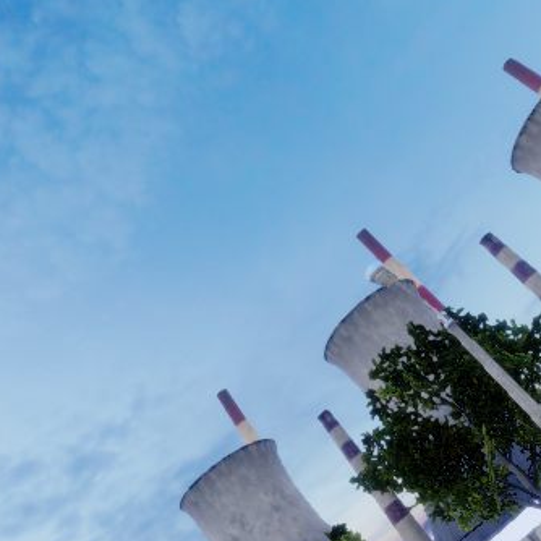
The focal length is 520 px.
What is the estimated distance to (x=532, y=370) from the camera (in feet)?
47.2

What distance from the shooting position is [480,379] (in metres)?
17.8

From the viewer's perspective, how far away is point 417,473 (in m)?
14.3

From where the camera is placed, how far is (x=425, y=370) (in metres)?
18.4

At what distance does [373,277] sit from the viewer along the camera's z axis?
12.0m

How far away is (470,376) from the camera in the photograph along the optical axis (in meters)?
16.8

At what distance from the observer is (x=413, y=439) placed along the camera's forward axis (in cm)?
1490
